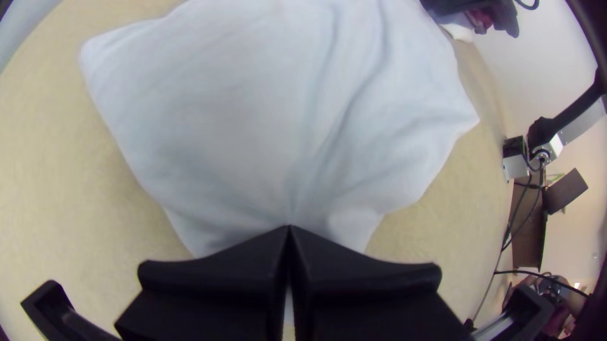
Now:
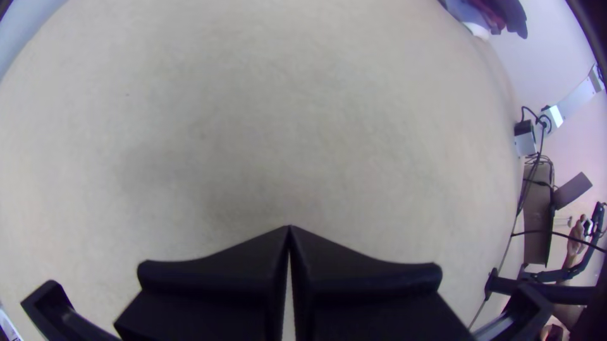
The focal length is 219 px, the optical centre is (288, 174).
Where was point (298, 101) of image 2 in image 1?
[163, 248]
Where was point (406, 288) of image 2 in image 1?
on the gripper
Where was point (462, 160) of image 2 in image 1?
[424, 241]
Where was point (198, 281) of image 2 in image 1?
on the gripper
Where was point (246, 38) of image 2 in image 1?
[102, 162]
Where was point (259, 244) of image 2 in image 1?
on the gripper
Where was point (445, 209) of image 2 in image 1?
hidden
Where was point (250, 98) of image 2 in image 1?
[115, 249]
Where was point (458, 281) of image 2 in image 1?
out of view
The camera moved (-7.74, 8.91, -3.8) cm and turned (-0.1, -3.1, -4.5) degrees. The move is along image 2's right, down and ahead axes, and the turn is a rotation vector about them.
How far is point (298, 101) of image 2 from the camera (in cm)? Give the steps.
Same point in image 1: (163, 248)
Lens distortion: too large to triangulate
Estimated depth ~ 14.9 cm
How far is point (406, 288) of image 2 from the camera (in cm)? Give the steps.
Same point in image 1: it moves with the camera, so can't triangulate
Estimated depth ~ 3.9 cm
